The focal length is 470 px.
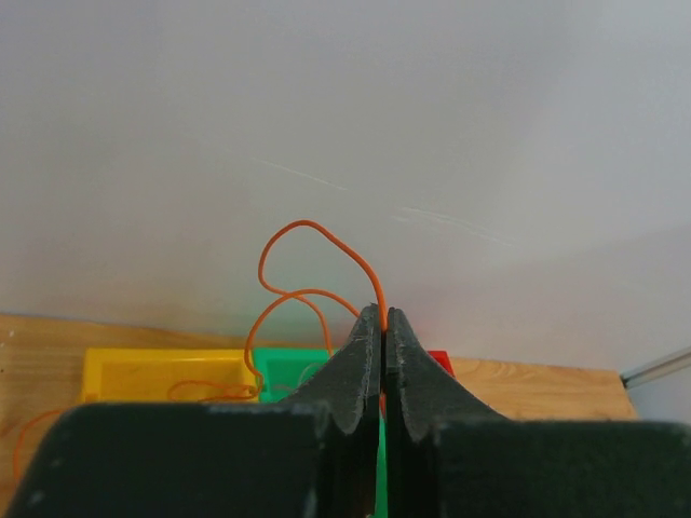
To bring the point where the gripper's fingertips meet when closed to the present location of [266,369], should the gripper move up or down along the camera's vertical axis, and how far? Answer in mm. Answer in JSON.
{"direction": "down", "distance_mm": 73}

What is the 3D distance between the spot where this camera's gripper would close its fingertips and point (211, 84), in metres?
0.160

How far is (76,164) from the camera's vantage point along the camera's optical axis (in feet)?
0.887

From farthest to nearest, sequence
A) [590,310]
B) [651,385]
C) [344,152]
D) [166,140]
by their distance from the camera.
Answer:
[651,385], [590,310], [344,152], [166,140]

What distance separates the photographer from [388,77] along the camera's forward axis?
0.821ft

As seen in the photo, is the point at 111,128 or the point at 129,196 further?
the point at 129,196

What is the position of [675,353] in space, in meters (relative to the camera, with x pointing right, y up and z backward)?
(0.680, -0.195, -0.896)

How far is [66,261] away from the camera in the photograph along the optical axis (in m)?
0.343

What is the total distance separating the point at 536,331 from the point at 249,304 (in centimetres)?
41.1

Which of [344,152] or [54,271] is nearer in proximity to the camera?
[344,152]

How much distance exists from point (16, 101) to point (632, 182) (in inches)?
16.33

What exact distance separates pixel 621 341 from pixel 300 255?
64.5cm

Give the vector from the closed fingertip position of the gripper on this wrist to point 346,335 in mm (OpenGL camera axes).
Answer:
(-11, -67, -377)

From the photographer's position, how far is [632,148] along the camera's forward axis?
13.00 inches

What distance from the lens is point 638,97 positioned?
0.942 ft

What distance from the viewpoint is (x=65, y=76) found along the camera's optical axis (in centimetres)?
22.6

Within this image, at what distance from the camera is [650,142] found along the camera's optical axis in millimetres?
327

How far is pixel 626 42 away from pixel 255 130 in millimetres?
216

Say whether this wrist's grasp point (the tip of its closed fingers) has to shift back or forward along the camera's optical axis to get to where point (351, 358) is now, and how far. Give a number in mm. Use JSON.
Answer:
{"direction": "back", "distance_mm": 49}

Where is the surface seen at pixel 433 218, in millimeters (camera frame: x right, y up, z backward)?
(70, 32, -367)

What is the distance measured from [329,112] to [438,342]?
0.413 m

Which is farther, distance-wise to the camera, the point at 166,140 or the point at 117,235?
the point at 117,235

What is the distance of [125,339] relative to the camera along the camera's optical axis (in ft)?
1.386

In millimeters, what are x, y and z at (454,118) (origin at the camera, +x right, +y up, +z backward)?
(67, 86, -281)

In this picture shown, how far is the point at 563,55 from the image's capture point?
0.828ft

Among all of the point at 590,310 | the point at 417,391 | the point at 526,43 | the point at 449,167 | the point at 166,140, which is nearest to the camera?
the point at 417,391

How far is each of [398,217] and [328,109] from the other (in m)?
0.119
